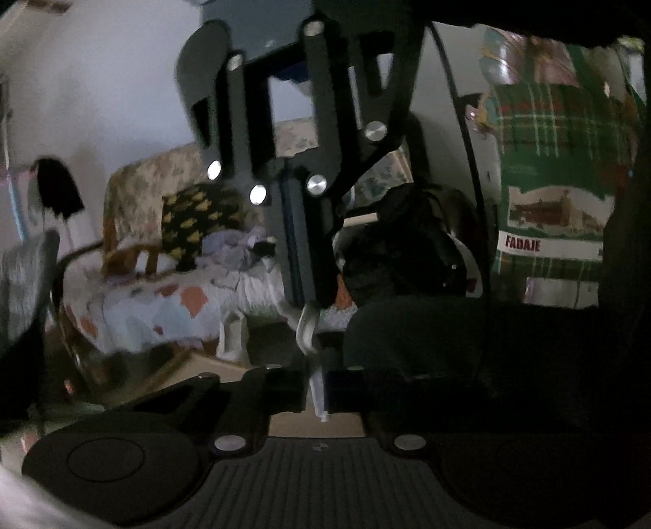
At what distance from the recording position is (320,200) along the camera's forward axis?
0.334 ft

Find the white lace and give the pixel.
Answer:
(306, 325)

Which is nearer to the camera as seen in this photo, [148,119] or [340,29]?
[340,29]

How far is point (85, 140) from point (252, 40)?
6.399 ft

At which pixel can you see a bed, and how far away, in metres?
[163,301], 0.856 metres

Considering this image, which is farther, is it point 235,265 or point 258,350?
point 235,265

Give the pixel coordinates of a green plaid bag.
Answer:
[561, 162]

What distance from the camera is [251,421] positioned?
0.067 metres

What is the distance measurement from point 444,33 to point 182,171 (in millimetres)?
1368

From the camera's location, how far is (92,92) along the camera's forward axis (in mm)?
1122

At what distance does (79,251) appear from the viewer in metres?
1.103

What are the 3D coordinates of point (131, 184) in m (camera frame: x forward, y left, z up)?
(1.261, 0.951, 0.488)

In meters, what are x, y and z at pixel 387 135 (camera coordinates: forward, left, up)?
(0.084, -0.020, 0.045)

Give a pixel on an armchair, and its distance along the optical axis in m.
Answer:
(143,195), 1.260 m

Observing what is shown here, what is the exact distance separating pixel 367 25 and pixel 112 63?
1889 mm

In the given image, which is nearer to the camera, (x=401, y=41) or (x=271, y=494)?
(x=271, y=494)

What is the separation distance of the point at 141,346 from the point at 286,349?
1.876 ft

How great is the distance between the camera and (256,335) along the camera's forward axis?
2.731 feet

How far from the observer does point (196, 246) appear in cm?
115.0

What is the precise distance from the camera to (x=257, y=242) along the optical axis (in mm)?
1038

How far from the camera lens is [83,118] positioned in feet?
3.916
